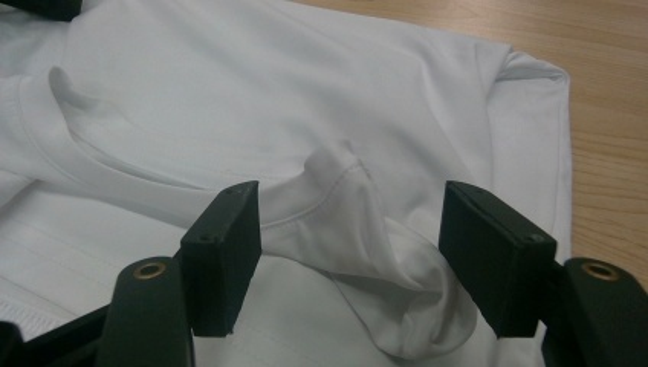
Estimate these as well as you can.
Can you tell how far the point at (236,138) is from the camera (millimetres)? Number only.
156
Can you tell how far the point at (615,216) is from the camera (millimetres)? Number only.
139
Can you tell how far the point at (54,165) is from the camera (millimetres)? Number only.
141
Can you tell how far the point at (271,331) is from the camera (millimetres)? Number only.
118
